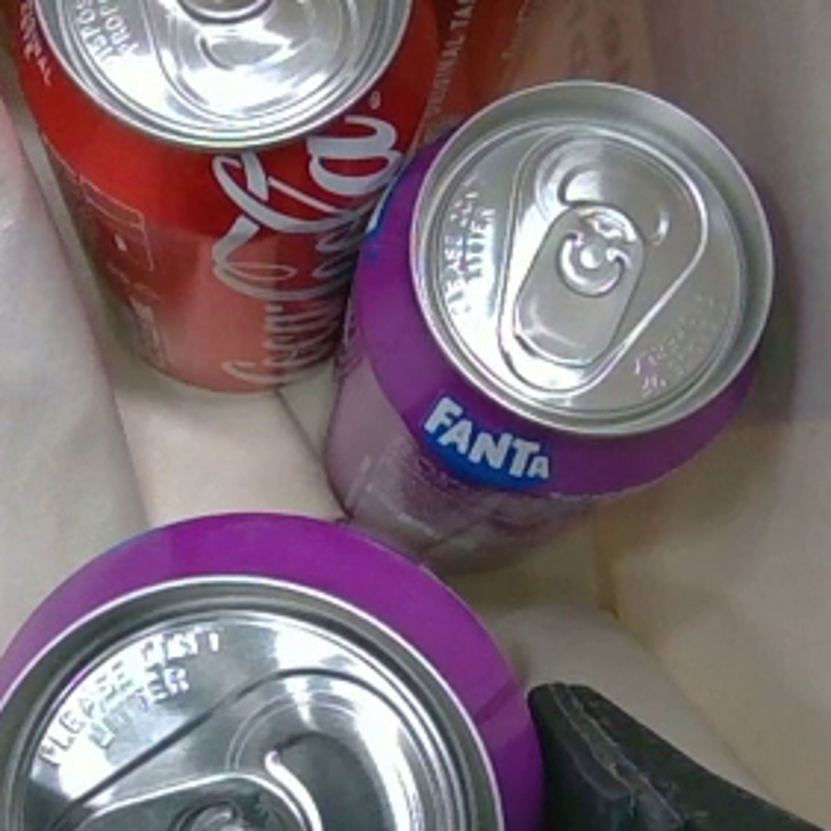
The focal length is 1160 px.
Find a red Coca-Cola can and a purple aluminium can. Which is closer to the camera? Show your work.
Red Coca-Cola can: at (228, 19), depth ~ 16.3 cm
Purple aluminium can: at (254, 820), depth ~ 11.2 cm
Depths: 11.2 < 16.3
Closer to the camera: purple aluminium can
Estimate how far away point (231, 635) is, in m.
0.113
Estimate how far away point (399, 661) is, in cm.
11.3
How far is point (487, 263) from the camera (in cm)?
17.1
